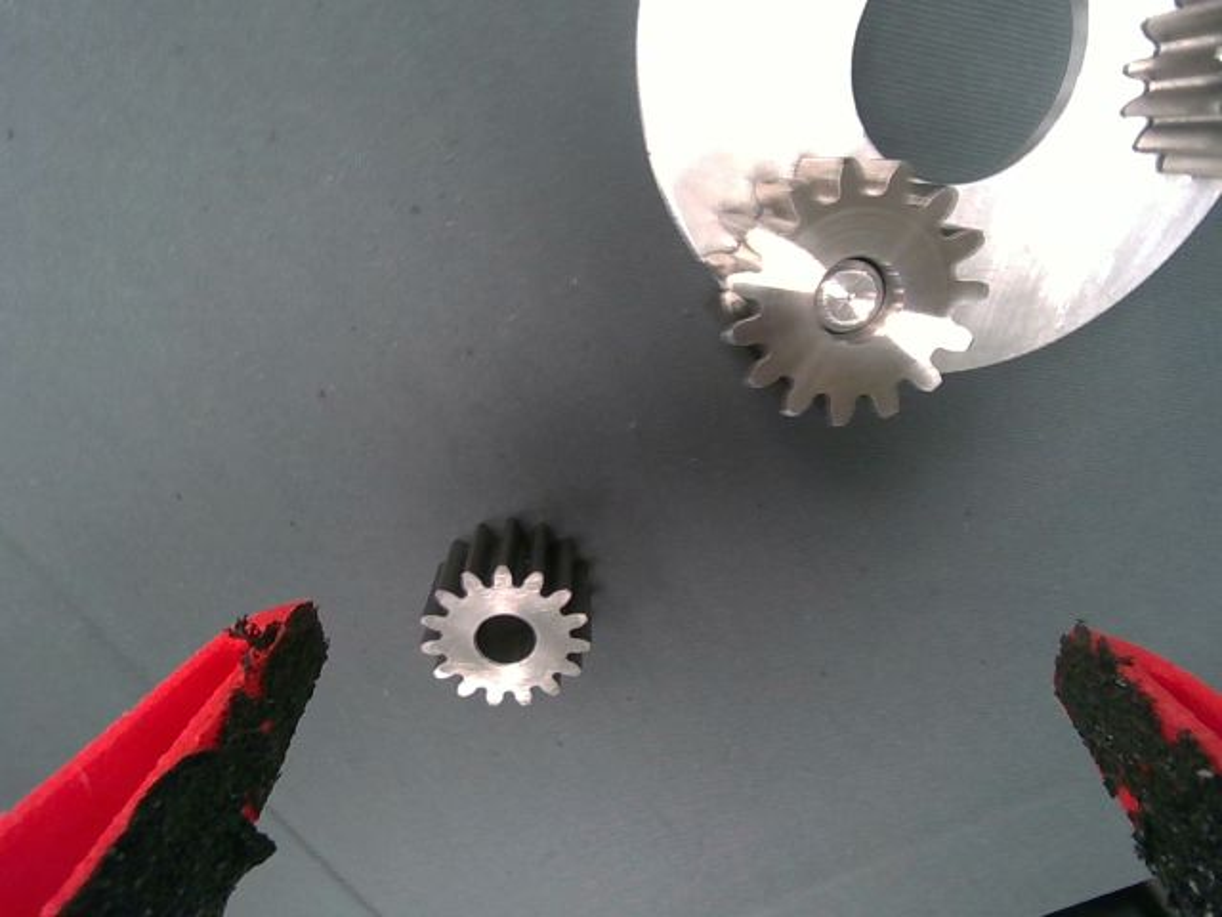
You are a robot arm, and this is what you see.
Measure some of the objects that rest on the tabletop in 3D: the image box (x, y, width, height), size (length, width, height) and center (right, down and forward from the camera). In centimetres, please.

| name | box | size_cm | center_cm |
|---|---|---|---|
| small metal gear | [706, 159, 283, 267] | [5.2, 5.0, 2.9] | [4.9, -3.7, 16.3] |
| small metal gear | [422, 522, 168, 183] | [4.2, 4.0, 2.2] | [-2.7, 4.0, 19.6] |

